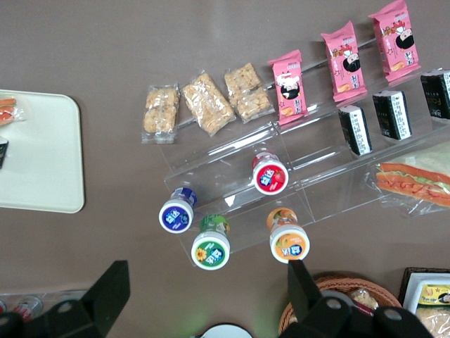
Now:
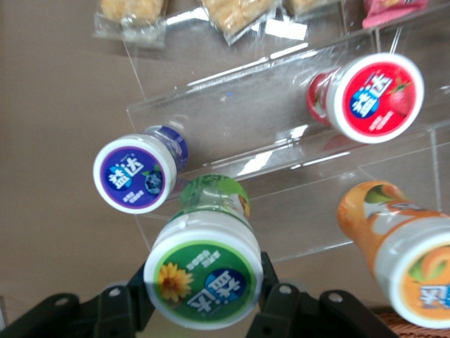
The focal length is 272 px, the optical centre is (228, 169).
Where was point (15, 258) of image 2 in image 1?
[98, 265]
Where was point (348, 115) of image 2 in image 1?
[259, 185]
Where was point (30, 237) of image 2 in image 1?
[107, 251]
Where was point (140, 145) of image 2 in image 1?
[178, 205]
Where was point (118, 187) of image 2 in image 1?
[170, 223]
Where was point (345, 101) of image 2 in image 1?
[257, 180]
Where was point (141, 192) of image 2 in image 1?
[179, 224]
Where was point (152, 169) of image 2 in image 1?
[183, 214]
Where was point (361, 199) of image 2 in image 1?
[272, 217]
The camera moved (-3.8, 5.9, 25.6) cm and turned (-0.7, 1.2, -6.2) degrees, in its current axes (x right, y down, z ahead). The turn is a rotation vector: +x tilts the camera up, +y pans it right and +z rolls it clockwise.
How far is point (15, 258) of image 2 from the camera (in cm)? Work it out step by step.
Match in image 1: (98, 265)
Lens distortion: small
With the camera's turn undone = (98, 265) rotated by (0.7, -1.2, 6.2) degrees = (82, 247)
Disparity in x = 82 - 15 = 67 px
Pixels from centre = 82 - 228 = -146 px
Depth = (focal length * move right - pixels from centre * move ahead) / disparity = (272 * (-3.8) - (-146) * 25.6) / 67 = (-1033.6 - (-3737.6)) / 67 = 2704 / 67 = 40.4 cm
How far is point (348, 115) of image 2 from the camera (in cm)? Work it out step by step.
Match in image 1: (259, 185)
Lens distortion: small
With the camera's turn undone = (259, 185) rotated by (0.7, -1.2, 6.2) degrees = (252, 185)
Disparity in x = 252 - 348 = -96 px
Pixels from centre = 252 - 228 = 24 px
Depth = (focal length * move right - pixels from centre * move ahead) / disparity = (272 * (-3.8) - 24 * 25.6) / (-96) = (-1033.6 - 614.4) / (-96) = -1648 / (-96) = 17.2 cm
